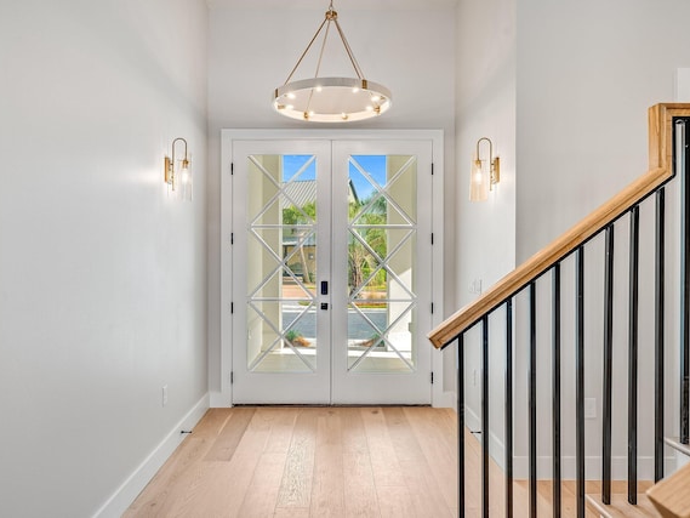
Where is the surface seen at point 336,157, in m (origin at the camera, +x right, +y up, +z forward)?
(-0.07, 0.82, 4.44)

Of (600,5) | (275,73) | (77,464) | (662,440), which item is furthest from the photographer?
(275,73)

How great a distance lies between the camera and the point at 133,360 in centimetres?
276

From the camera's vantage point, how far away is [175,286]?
3.51 m

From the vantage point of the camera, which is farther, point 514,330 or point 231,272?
point 231,272

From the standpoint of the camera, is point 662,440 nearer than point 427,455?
Yes

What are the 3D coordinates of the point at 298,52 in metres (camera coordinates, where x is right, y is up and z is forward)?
(-0.37, 1.64, 4.41)

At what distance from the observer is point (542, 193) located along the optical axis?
3020 mm

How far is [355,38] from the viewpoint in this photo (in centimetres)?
445

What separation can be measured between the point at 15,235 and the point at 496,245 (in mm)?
2576

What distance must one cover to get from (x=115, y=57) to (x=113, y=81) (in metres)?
0.13

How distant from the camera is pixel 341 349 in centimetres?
447

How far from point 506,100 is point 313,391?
2.63 metres

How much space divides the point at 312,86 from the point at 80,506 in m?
2.15

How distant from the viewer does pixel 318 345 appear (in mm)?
4453

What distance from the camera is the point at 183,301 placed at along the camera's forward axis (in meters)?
3.72

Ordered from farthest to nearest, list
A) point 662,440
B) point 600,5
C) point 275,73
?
point 275,73 > point 600,5 > point 662,440

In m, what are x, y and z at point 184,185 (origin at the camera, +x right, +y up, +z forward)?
(-1.01, 0.47, 3.48)

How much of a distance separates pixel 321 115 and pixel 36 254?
2027 millimetres

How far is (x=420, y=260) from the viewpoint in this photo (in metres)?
4.46

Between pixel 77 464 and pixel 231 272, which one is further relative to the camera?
pixel 231 272

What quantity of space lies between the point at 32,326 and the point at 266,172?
9.22ft

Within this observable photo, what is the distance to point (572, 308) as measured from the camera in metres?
3.00
